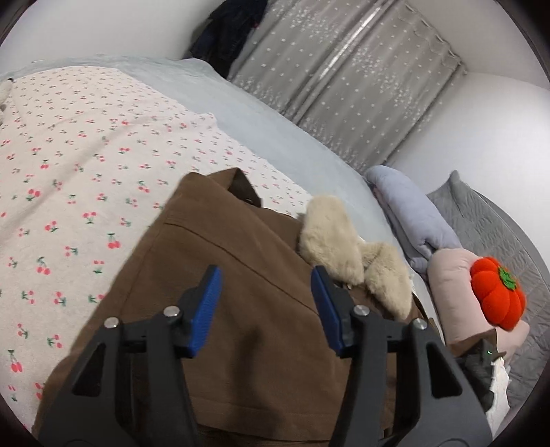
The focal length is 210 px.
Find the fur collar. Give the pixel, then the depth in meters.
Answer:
(344, 248), 0.266 meters

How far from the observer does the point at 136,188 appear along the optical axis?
18.1 centimetres

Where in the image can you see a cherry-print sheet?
[69, 165]

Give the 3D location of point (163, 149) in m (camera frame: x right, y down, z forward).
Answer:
(-0.139, -0.095, 0.250)

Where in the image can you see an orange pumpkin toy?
(498, 296)

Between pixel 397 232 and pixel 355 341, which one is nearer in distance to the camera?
pixel 355 341

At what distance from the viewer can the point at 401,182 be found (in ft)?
3.084

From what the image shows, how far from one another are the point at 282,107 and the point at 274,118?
124.0 centimetres

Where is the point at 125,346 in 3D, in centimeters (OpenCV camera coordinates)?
(-5.3, 4.8, 5.6)

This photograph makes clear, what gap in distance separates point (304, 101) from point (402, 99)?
1.052m

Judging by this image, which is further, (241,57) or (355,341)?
(241,57)

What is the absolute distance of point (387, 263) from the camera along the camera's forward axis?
0.312 m

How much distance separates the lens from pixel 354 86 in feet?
5.408

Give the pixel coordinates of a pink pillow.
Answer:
[457,282]

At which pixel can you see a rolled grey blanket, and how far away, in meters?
(413, 213), 0.722 meters

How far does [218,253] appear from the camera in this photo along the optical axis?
0.163 metres

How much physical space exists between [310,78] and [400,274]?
2036 millimetres

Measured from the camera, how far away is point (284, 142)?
65.3 cm

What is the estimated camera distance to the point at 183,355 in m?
0.061

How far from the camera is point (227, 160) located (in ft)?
1.139

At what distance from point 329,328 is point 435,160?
218.6cm

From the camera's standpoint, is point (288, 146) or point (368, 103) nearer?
point (288, 146)
